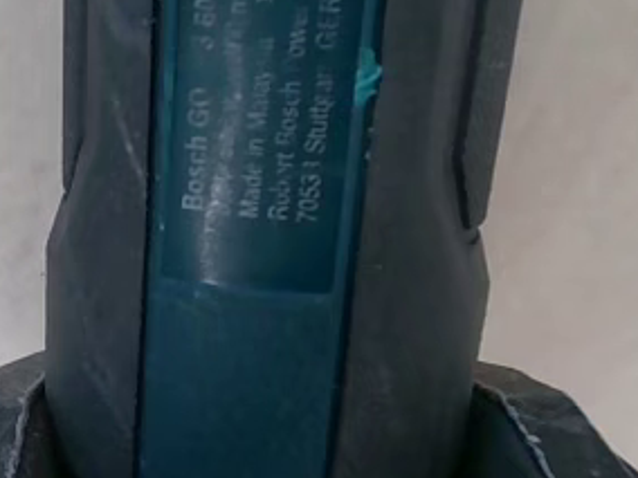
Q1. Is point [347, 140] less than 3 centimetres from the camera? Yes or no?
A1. no

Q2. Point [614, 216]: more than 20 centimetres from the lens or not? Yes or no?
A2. no

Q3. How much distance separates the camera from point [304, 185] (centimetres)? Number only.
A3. 6

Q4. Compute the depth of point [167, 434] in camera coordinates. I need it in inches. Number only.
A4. 3

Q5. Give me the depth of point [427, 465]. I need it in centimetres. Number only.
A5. 7

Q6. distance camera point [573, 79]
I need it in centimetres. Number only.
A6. 9

